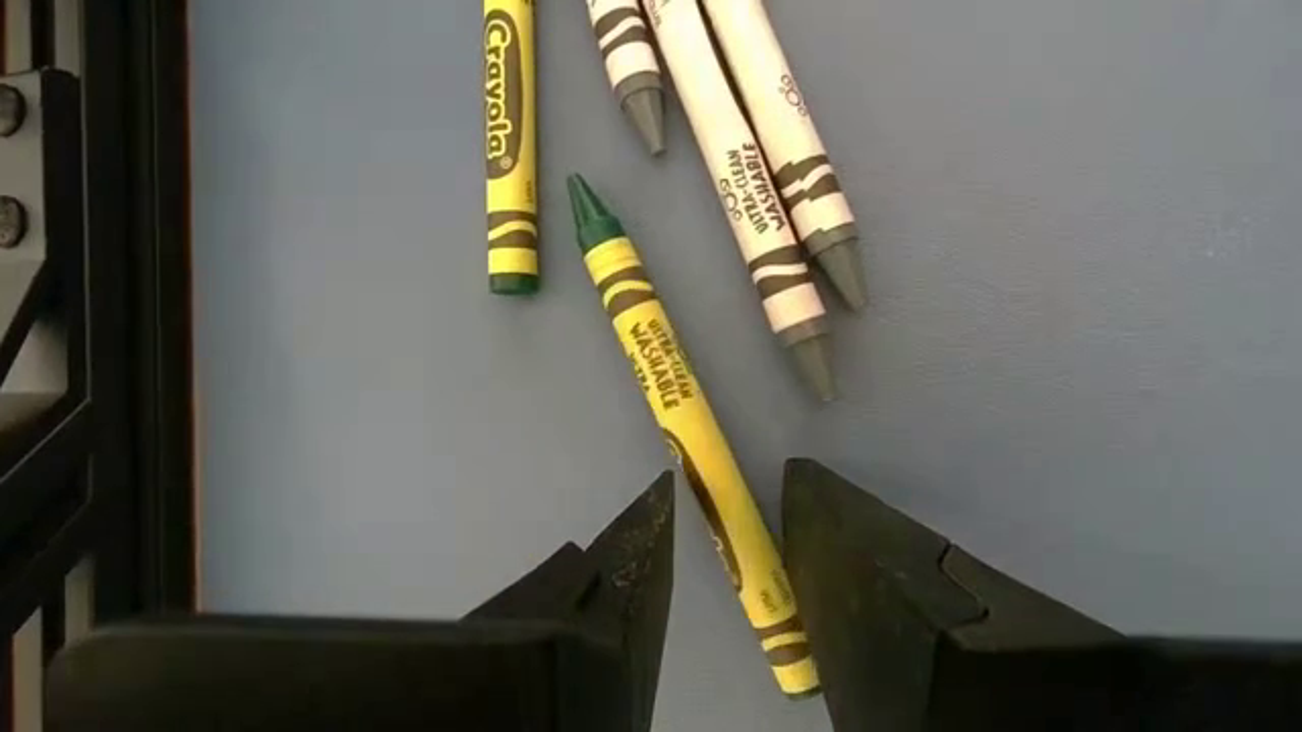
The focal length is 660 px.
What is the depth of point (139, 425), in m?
0.135
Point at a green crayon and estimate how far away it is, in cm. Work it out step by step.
Pixel: (682, 432)
Endpoints: (574, 175), (813, 693)
Span in the image = sqrt((813 - 574)^2 + (693 - 175)^2) = 570 px
Physical span: about 9.6 cm
Depth = focal length * physical span / span in the image = 660 * 9.6 / 570 = 11.1 cm
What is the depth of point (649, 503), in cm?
8.5
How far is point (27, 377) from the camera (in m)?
0.122
